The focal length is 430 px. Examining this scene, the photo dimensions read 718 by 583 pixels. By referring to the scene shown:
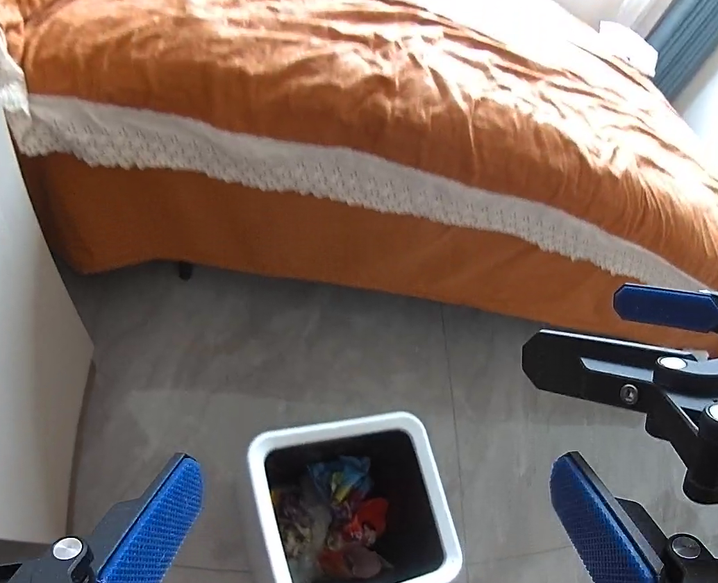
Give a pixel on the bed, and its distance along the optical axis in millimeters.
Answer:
[345,87], 473 millimeters

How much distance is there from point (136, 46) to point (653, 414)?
0.57m

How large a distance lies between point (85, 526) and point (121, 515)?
0.68 m

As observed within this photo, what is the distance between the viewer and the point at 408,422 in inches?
18.90

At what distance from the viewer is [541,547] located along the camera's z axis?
2.351 feet

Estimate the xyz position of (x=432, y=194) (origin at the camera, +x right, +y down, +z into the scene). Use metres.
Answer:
(0.099, -0.134, 0.572)

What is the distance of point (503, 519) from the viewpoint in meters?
0.74

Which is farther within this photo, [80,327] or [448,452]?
[448,452]

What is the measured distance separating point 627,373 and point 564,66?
1012mm

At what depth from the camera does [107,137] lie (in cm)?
44.3

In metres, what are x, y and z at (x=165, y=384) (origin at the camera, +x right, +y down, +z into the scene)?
(-0.350, 0.160, 0.701)

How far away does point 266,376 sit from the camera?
0.77 m

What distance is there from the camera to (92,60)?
0.39 meters

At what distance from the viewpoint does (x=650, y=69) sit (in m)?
1.41

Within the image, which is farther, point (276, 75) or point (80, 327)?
point (80, 327)

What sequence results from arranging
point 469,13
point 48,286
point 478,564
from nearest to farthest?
point 48,286 < point 478,564 < point 469,13

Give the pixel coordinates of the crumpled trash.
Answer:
(341, 521)

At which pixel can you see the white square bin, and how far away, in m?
(269, 455), 0.428 m

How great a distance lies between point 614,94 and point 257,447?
111.4 centimetres

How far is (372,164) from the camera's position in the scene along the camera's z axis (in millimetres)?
535

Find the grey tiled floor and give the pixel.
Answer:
[512,365]
